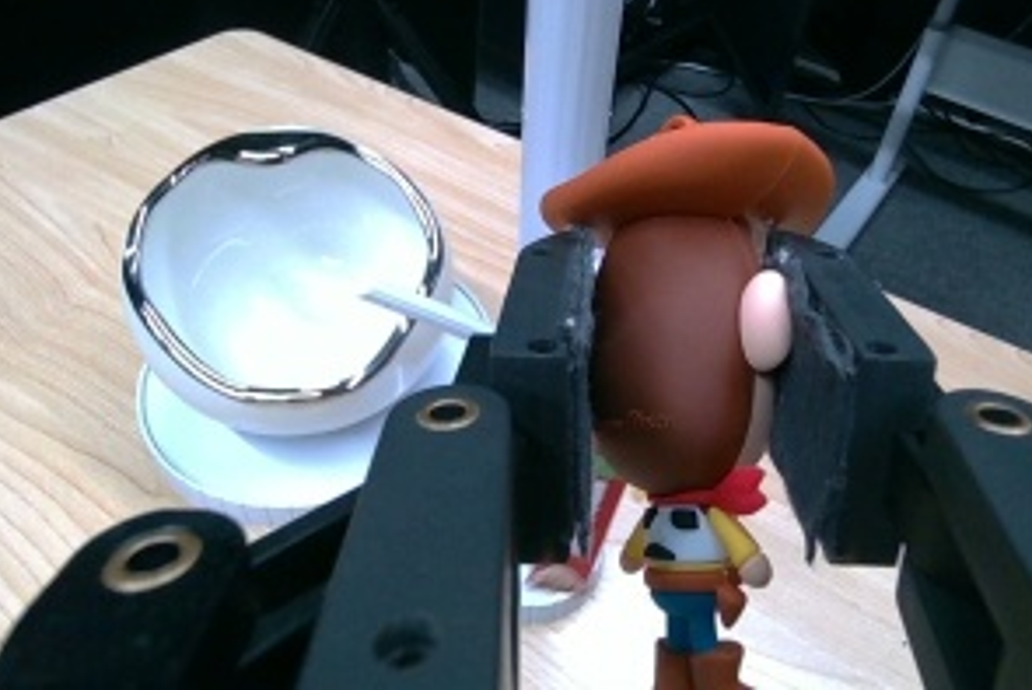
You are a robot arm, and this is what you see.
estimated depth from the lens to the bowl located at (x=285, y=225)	14.3 inches.
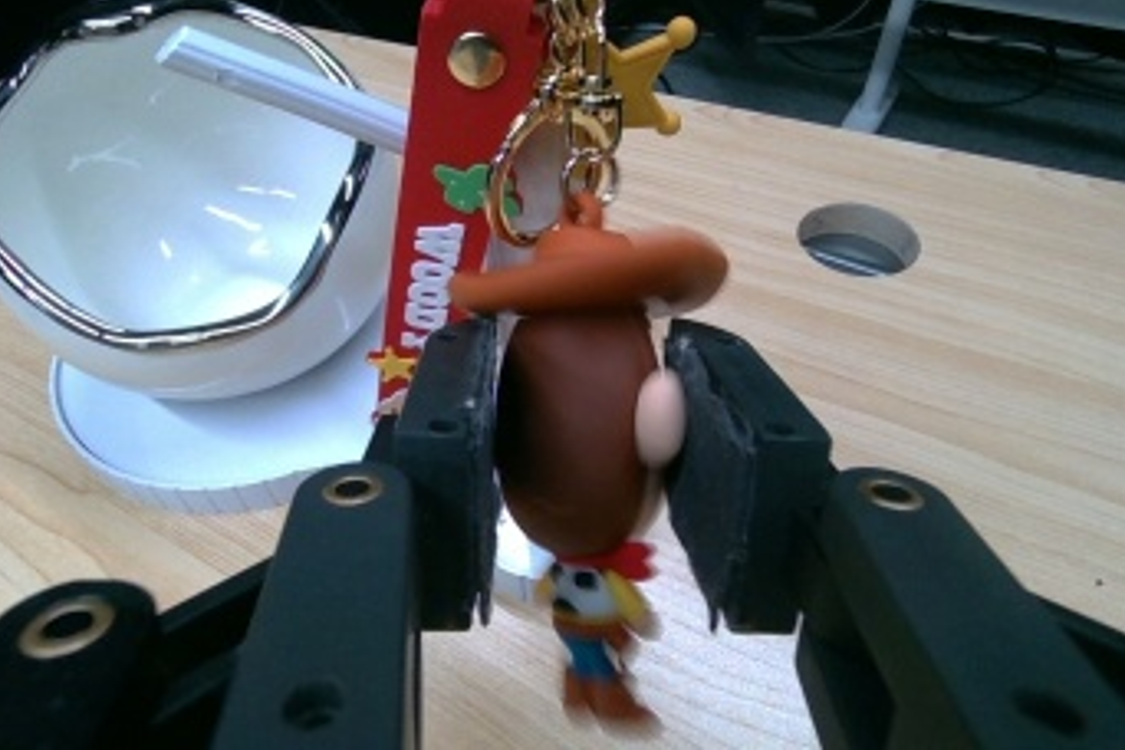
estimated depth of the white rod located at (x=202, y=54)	4.1 inches.
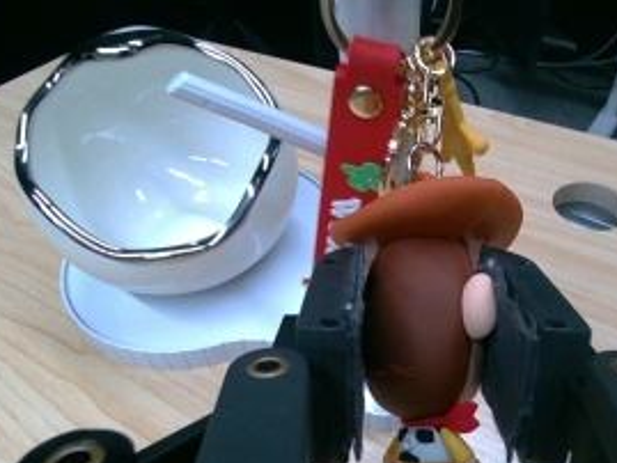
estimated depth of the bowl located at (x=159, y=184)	11.8 inches.
